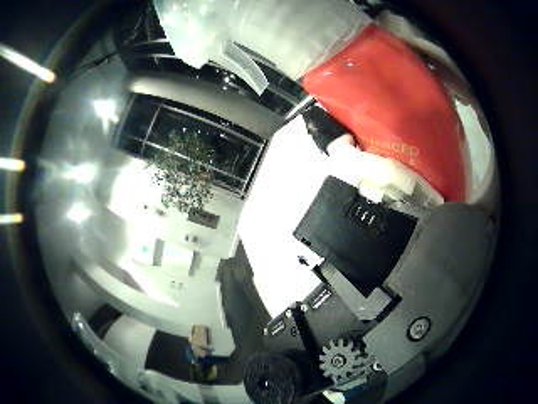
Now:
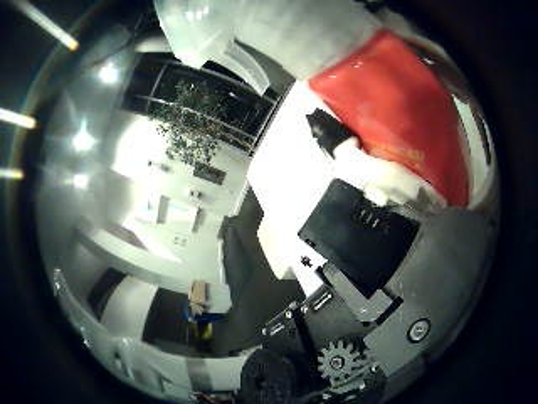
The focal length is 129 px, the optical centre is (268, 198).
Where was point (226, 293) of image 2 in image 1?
[228, 337]
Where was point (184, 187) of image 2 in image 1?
[178, 231]
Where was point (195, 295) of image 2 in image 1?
[196, 338]
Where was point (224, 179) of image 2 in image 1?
[218, 222]
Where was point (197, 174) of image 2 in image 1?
[191, 218]
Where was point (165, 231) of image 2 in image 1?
[161, 274]
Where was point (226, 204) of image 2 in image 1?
[221, 246]
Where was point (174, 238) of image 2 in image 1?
[170, 281]
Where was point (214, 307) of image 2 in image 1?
[217, 350]
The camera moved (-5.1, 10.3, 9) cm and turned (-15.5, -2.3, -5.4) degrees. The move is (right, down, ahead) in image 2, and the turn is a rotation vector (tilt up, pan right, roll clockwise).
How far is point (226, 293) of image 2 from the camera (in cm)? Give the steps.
Match in image 1: (228, 337)
Lens distortion: too large to triangulate
Depth ~ 202.5 cm
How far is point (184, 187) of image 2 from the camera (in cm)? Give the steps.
Match in image 1: (178, 231)
Lens distortion: too large to triangulate
Depth ~ 272.3 cm
